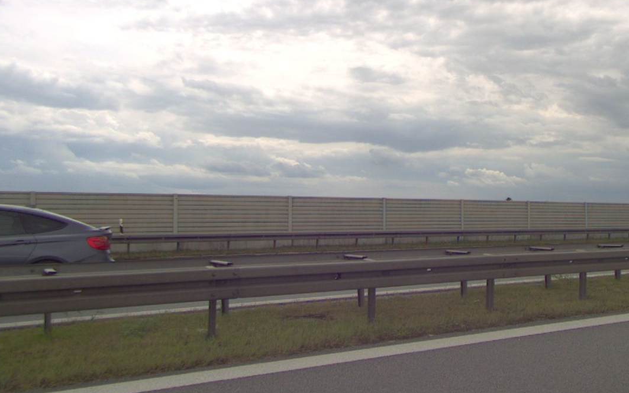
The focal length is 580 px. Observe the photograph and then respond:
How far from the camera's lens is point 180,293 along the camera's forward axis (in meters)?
5.61

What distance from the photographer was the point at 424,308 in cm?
777

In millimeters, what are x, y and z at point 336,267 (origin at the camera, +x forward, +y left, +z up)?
(6438, -244, -752)

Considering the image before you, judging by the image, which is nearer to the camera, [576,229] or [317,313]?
[317,313]

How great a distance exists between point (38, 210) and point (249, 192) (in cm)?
802

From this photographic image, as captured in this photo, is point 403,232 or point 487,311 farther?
point 403,232

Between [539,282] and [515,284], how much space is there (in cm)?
53

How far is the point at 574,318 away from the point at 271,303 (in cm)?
395

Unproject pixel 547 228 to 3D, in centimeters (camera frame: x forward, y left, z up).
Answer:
(3151, -1277, -166)

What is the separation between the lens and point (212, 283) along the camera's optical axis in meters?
5.85

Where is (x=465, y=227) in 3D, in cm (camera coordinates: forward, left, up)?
(2860, -748, -149)

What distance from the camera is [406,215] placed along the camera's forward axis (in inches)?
1127

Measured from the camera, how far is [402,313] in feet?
24.5

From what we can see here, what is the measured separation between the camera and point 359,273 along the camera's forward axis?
667 centimetres

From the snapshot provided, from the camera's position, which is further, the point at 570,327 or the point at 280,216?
the point at 280,216

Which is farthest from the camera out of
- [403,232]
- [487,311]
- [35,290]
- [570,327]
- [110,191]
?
[403,232]

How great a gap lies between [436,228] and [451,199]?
2.95 meters

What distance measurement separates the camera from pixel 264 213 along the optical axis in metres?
25.0

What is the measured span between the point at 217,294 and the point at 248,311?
1.99 m

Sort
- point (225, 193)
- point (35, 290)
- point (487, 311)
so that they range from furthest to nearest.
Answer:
point (225, 193) > point (487, 311) > point (35, 290)

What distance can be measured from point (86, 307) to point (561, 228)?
103 ft

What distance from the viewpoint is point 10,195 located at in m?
20.3

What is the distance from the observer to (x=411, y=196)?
28767 mm
